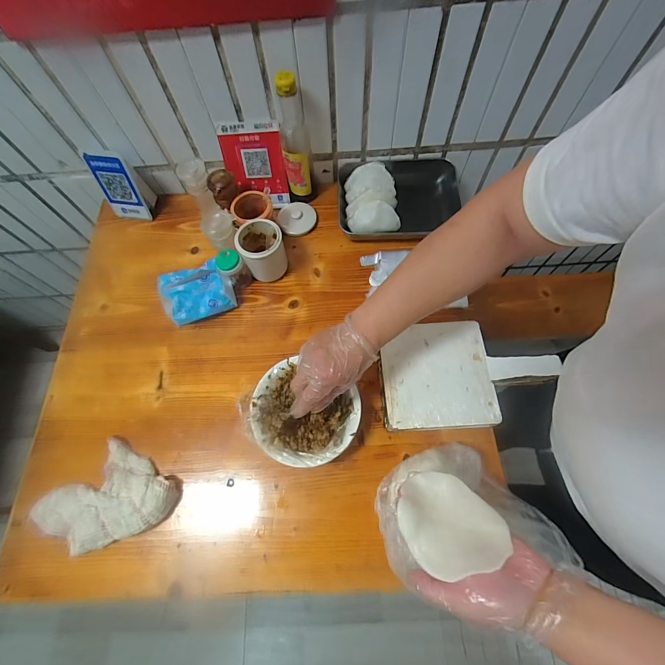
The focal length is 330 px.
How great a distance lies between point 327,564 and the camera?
1.582 ft

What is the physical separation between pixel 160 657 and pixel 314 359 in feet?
3.938

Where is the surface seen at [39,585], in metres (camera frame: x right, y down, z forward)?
(-0.432, 0.372, 0.487)

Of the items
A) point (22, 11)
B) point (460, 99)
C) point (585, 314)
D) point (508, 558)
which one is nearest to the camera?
point (508, 558)

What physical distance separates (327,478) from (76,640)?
1.155 meters

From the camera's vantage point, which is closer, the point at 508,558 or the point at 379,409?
the point at 508,558

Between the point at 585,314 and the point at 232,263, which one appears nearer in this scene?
the point at 232,263

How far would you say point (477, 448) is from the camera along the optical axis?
54.4 cm

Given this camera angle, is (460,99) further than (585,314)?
No

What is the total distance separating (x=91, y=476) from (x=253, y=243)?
500 millimetres

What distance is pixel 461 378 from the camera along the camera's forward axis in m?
0.548

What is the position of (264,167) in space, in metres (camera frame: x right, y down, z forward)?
(-0.142, -0.343, 0.687)

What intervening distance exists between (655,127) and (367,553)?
54.9 cm

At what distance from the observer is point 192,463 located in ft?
1.828

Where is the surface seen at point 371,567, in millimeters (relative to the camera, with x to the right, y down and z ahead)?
(56, 337, 474)

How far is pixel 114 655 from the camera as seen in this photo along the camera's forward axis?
99.9cm

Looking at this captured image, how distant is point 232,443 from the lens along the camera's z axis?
562mm

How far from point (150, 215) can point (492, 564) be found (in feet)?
2.811

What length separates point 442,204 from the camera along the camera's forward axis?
30.41 inches

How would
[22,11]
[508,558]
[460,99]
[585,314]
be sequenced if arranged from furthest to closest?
[585,314]
[460,99]
[22,11]
[508,558]

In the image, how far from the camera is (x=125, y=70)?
54.7 cm

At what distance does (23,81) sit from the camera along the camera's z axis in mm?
553

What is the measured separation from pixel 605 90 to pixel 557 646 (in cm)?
84.6
